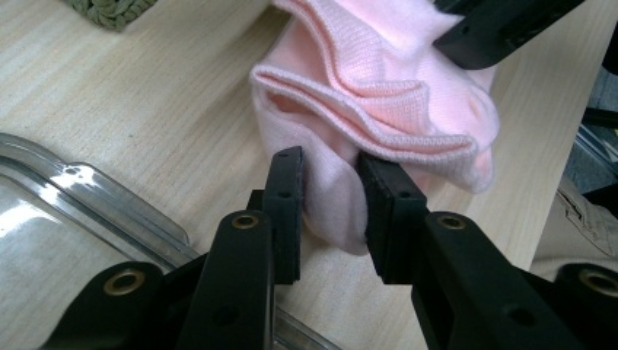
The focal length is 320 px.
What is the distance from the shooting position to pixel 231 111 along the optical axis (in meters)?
0.118

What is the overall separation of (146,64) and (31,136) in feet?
0.139

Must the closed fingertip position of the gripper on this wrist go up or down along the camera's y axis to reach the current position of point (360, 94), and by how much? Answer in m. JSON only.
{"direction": "up", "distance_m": 0.025}

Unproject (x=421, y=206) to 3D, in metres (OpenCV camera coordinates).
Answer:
(0.026, 0.007, 0.073)

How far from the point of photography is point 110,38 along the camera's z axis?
0.365 feet

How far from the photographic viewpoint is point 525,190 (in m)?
0.149

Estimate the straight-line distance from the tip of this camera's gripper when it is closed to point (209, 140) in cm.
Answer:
4.8

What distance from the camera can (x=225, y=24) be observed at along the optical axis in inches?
4.90

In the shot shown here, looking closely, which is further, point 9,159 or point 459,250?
point 9,159

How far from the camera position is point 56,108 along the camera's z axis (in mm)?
102

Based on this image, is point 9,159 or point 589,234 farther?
point 589,234

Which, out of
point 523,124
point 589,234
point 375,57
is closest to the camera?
point 375,57

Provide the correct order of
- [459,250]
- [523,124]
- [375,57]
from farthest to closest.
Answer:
[523,124]
[375,57]
[459,250]

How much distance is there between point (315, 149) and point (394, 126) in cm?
2.4

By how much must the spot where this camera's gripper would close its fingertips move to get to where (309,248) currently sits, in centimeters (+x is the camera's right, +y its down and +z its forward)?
(-1.0, 2.5, 0.3)

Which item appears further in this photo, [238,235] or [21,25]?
[21,25]

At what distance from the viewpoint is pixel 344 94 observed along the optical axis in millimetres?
91

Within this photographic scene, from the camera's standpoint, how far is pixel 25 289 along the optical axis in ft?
0.295

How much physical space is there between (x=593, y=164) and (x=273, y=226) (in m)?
1.396

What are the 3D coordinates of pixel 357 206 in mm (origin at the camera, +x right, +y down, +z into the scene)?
(14, 9, 90)

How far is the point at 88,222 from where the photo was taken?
3.83 inches

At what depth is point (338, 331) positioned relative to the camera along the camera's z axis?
11.1 centimetres

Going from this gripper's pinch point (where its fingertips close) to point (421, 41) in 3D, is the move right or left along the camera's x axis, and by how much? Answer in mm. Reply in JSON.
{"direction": "right", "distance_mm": 27}

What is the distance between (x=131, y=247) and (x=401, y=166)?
0.086 m

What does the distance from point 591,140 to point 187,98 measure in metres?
1.413

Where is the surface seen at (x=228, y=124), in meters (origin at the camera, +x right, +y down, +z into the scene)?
(-0.030, -0.019, 0.116)

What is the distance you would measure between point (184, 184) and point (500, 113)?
0.487ft
